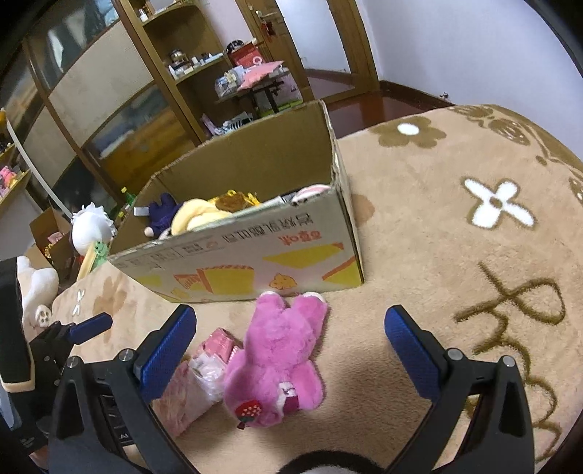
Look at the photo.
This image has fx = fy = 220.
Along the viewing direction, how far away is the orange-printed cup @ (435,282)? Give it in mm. There isn't an orange-printed cup in this view.
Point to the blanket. (455,255)
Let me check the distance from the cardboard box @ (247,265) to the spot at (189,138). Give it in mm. 1239 mm.
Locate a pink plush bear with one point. (276,360)
